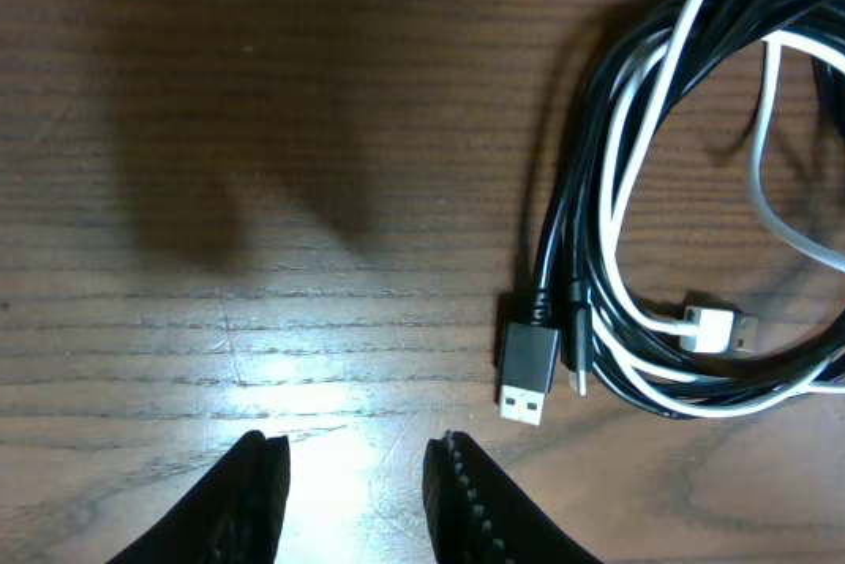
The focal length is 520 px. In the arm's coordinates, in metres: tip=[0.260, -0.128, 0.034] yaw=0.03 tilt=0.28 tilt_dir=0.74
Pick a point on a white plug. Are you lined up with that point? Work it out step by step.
White plug: pixel (709, 329)
Going straight down, the gripper lands at: (317, 360)
Offset right in the image ≈ 0.122 m
Offset up in the image ≈ 0.001 m
Image right, in the arm's axes = (cos(yaw), sin(yaw)) = (cos(0.03), sin(0.03)) = (1.000, 0.030)
Image up, in the arm's axes = (-sin(yaw), cos(yaw)) = (-0.030, 1.000)
Move = offset right × image right + offset up × image up = 0.122 × (1.000, 0.030) + 0.001 × (-0.030, 1.000) = (0.122, 0.005) m
New position = tip + move = (0.260, -0.128) + (0.122, 0.005) = (0.382, -0.123) m
Distance to move = √(0.122² + 0.005²) = 0.122 m
Lined up (within 0.02 m)? 0.122 ≥ 0.02, so no
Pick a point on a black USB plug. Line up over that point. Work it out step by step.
Black USB plug: pixel (528, 367)
Going straight down, the gripper lands at: (317, 360)
Offset right in the image ≈ 0.058 m
Offset up in the image ≈ -0.004 m
Image right, in the arm's axes = (cos(yaw), sin(yaw)) = (cos(0.03), sin(0.03)) = (1.000, 0.030)
Image up, in the arm's axes = (-sin(yaw), cos(yaw)) = (-0.030, 1.000)
Move = offset right × image right + offset up × image up = 0.058 × (1.000, 0.030) + (-0.004) × (-0.030, 1.000) = (0.058, -0.002) m
New position = tip + move = (0.260, -0.128) + (0.058, -0.002) = (0.318, -0.130) m
Distance to move = √(0.058² + (-0.002)²) = 0.058 m
Lined up to begin with (within 0.02 m)? 0.058 ≥ 0.02, so no
